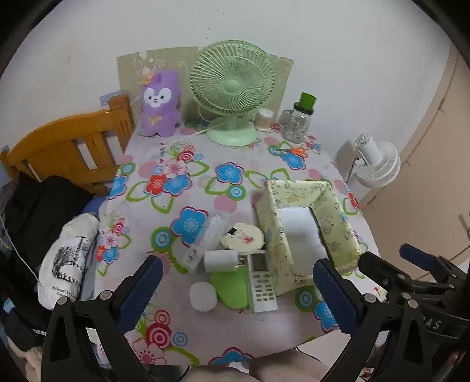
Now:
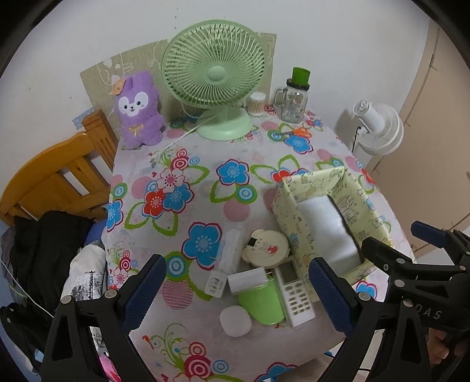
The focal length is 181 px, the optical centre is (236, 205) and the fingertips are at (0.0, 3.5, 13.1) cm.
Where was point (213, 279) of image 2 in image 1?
[191, 250]
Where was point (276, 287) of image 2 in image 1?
[246, 273]
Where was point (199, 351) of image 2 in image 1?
[163, 320]
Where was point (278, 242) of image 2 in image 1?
[255, 235]
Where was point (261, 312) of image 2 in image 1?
[228, 294]
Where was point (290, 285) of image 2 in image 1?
[259, 274]
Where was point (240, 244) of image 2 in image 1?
[221, 230]
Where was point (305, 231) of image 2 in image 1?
[278, 225]
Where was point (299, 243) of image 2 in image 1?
[272, 237]
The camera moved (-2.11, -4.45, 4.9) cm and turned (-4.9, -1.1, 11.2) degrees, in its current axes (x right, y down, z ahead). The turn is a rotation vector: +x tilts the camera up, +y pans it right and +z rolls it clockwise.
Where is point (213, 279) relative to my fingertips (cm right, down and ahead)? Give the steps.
In image 1: (191, 250)
Lens distortion: small
With the camera's turn undone = (191, 250) rotated by (4.9, 1.1, -11.2) degrees = (203, 241)
Shift in y = 241 - 279 = -38 px
Pixels from centre = 241 - 205 = 36 px
Depth = (focal length * move down - pixels from centre * move ahead) / shift = (181 * (-4.45) - 36 * 4.9) / (-38) = (-805.45 - 176.4) / (-38) = -981.85 / (-38) = 25.8 cm
Right of the camera: about -3.6 cm
Down from the camera: about 11.3 cm
From the fingertips = (right, down, depth) - fingertips = (-3.6, 11.3, 25.8) - (0.0, 3.5, 13.1) = (-3.6, 7.8, 12.7) cm
If I closed now, would that point be between the fingertips? no
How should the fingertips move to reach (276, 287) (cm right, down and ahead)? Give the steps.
In image 1: (246, 273)
Lens distortion: too large to triangulate
Depth: about 27.9 cm
Right of the camera: about 6.8 cm
Down from the camera: about 13.9 cm
From the fingertips = (right, down, depth) - fingertips = (6.8, 13.9, 27.9) - (0.0, 3.5, 13.1) = (6.8, 10.4, 14.8) cm
If I closed now, would that point be between the fingertips? no
